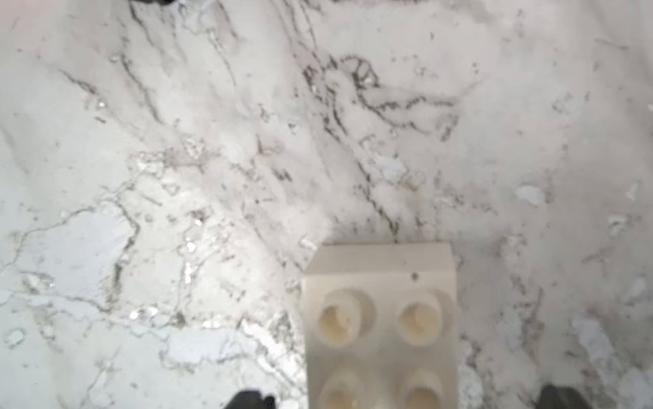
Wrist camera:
I'd like the distance from the camera to the white brick located at (380, 336). (Unit: cm)
Approx. 12.2 cm.
How far would I have to move to get from the point at (583, 1) to the white brick located at (380, 336) in a straight line in cm?
Approx. 8.5 cm.
How far is the point at (155, 299) located from the point at (643, 64) in cm?
Approx. 12.7 cm.
Taking 7.2 cm as the threshold, is the point at (189, 160) beyond it from the camera?
Yes.
